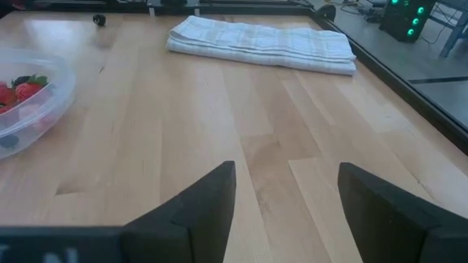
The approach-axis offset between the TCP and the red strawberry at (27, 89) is 202 millimeters.
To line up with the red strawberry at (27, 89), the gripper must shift left.
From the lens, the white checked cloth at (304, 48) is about 509 millimeters away.
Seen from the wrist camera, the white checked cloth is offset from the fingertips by 77 millimeters right.
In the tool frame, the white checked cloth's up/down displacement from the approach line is 34 millimeters up.
